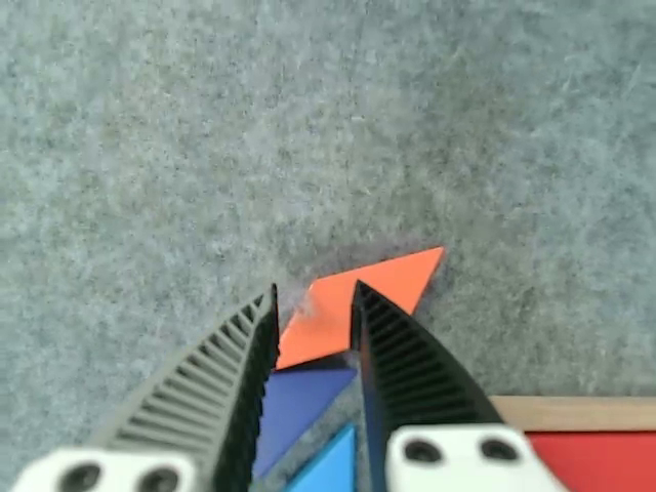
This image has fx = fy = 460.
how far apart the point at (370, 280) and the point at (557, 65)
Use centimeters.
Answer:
11.4 cm
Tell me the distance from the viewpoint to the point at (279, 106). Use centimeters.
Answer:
17.3 cm
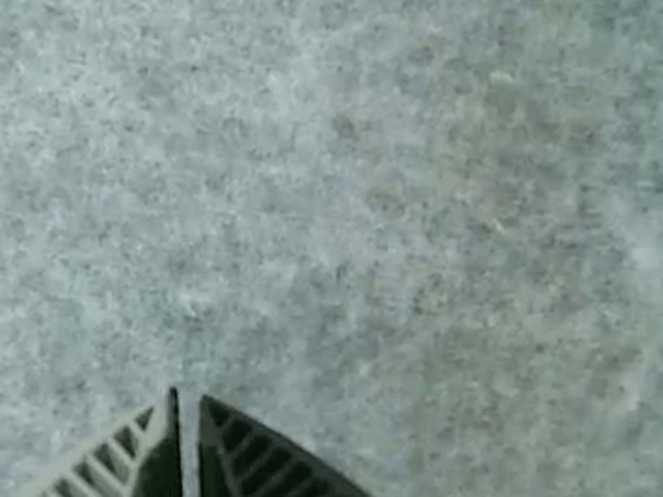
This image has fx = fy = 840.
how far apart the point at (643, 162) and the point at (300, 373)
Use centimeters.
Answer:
7.5 cm
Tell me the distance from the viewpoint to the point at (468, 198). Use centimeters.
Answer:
15.7 cm
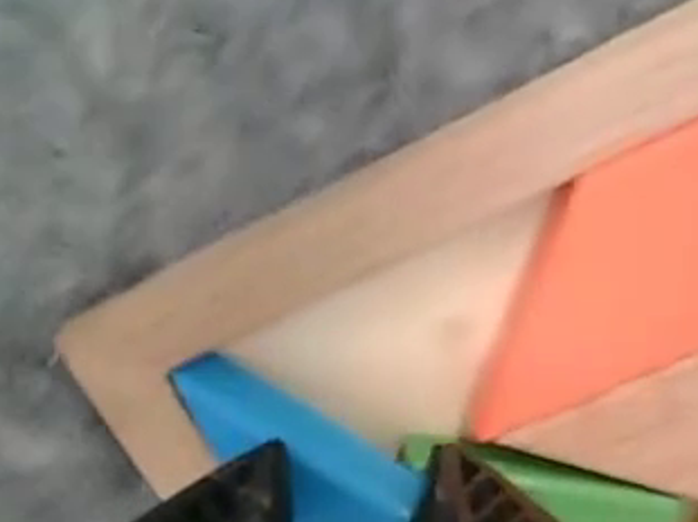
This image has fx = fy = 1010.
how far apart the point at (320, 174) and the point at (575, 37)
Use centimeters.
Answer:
3.3 cm
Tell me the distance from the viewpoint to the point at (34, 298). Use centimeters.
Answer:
12.5 cm
